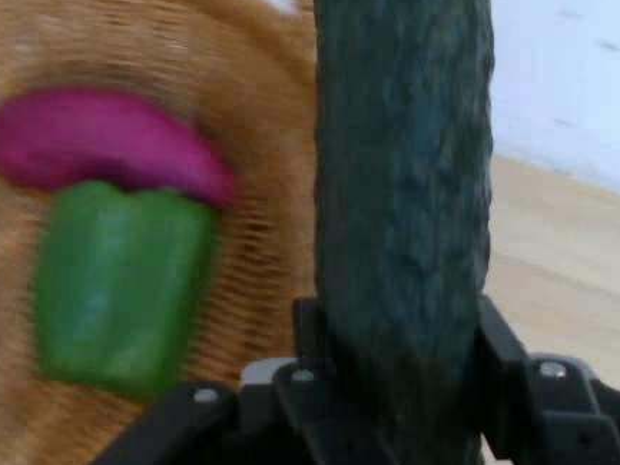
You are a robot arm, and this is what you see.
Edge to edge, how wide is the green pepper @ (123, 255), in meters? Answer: Close to 0.063 m.
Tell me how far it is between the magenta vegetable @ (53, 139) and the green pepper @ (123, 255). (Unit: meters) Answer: Roughly 0.070 m.
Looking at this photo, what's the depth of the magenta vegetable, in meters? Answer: About 0.365 m from the camera.
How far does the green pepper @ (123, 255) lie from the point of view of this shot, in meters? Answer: The green pepper @ (123, 255) sits about 0.326 m away.
